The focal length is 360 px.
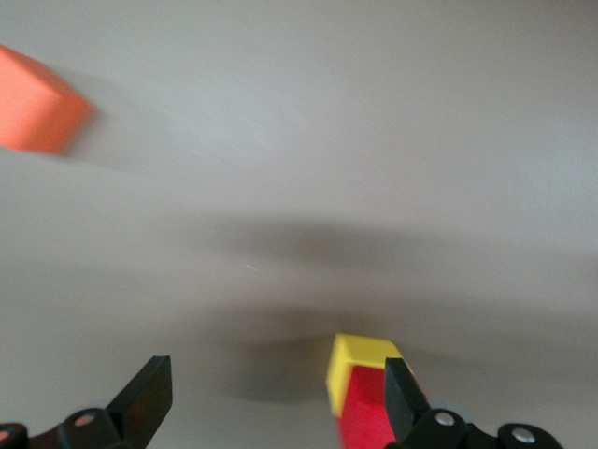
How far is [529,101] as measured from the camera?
29.2 centimetres

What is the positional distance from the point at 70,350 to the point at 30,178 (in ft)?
0.482

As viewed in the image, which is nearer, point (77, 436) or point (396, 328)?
point (77, 436)

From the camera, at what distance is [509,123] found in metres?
0.294

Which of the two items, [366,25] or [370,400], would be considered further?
[366,25]

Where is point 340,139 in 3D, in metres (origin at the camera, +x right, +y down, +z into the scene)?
(0.031, -0.071, 0.290)

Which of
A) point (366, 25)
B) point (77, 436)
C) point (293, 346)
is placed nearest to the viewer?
point (77, 436)

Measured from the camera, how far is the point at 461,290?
31.7 cm

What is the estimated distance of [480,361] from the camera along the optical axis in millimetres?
331

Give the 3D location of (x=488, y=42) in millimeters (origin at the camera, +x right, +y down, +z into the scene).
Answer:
(147, -146, 282)

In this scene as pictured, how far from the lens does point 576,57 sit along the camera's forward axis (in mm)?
288

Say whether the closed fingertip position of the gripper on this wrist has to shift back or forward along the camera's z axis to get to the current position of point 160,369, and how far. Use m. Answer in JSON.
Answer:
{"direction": "back", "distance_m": 0.027}

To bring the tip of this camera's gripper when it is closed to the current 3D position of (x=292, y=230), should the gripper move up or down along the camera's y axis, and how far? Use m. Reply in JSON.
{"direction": "up", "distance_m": 0.061}

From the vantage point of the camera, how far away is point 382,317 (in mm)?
318

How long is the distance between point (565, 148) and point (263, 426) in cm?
35.8

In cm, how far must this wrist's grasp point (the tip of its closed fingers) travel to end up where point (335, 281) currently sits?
15.2

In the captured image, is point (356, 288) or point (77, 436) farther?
point (356, 288)

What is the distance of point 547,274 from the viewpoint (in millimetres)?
319

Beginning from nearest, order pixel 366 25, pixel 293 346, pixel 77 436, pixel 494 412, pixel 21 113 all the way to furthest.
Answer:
pixel 77 436 < pixel 21 113 < pixel 366 25 < pixel 293 346 < pixel 494 412

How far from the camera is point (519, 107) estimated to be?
0.292 m

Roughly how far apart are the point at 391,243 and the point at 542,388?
0.208 m

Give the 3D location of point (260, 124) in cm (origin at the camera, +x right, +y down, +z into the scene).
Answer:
(-3.3, -8.1, 28.4)

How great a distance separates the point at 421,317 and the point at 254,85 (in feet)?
0.789

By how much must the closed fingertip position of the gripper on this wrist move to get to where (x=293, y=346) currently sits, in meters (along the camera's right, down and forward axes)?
(0.003, 0.041, 0.154)

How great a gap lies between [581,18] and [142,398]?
0.387 meters

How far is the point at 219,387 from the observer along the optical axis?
0.321m

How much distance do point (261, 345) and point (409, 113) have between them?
0.757ft
